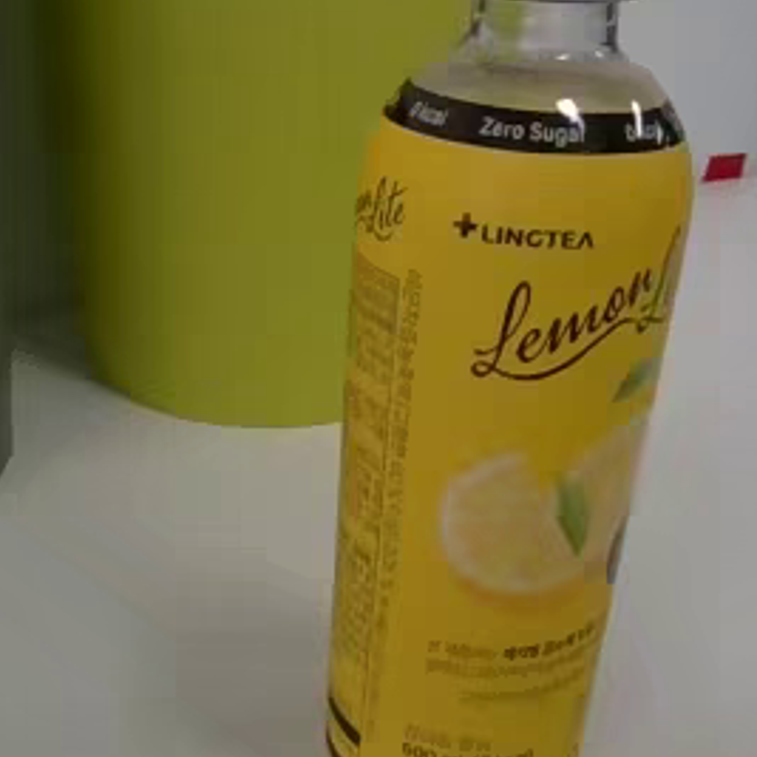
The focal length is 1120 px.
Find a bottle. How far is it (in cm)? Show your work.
Position in the image: (497, 406)
Endpoints: (350, 318), (661, 365)
Apparent size = √((661 − 350)² + (365 − 318)²) = 315 px
Physical size ≈ 6.0 cm
Depth = focal length × physical size / apparent size = 1120 × 6.0 / 315 = 21.3 cm
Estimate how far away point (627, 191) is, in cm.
18.5
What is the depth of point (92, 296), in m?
0.46
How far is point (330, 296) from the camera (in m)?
0.42
